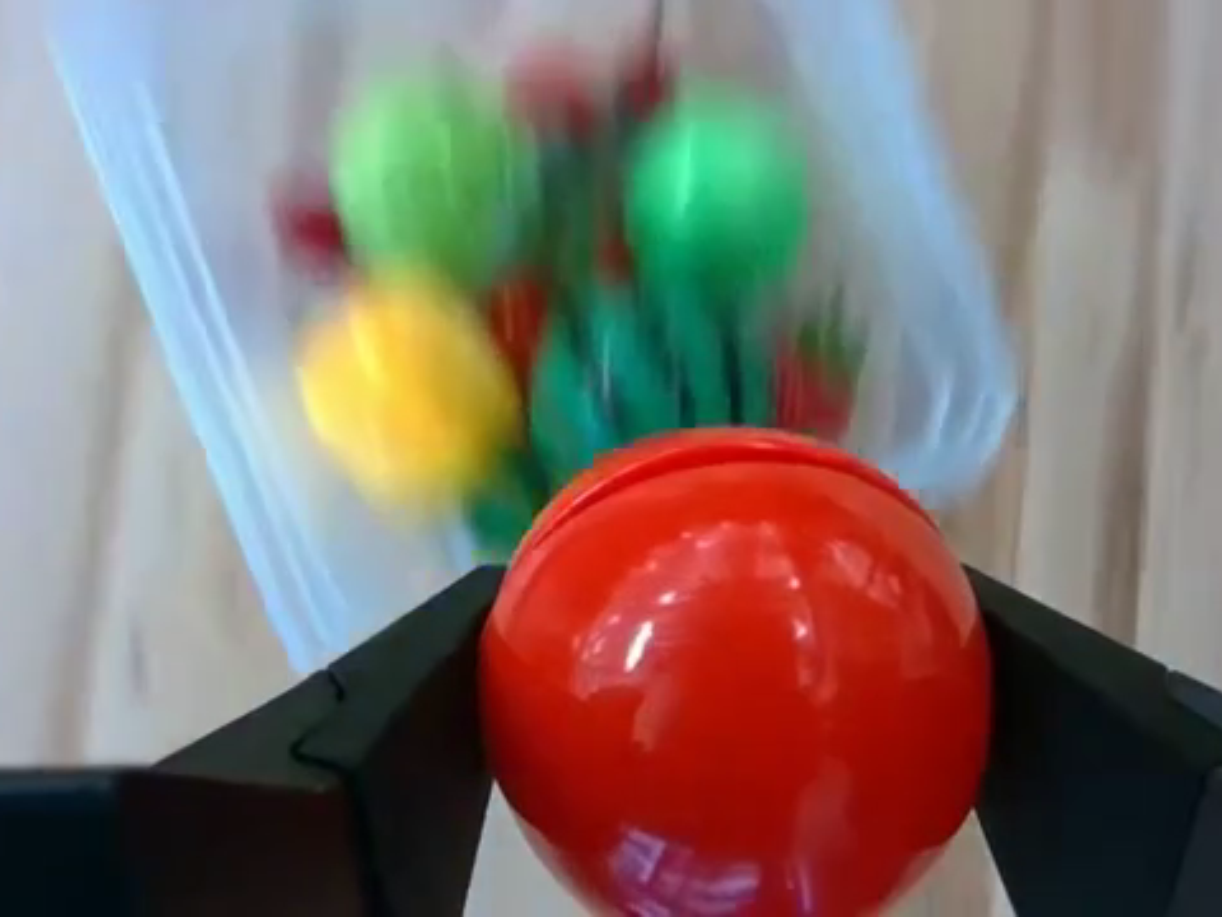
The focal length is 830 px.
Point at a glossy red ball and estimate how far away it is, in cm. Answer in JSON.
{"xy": [729, 668], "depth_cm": 7.1}
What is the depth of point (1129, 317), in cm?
26.9
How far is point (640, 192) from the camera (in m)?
0.208
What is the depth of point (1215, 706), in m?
0.068
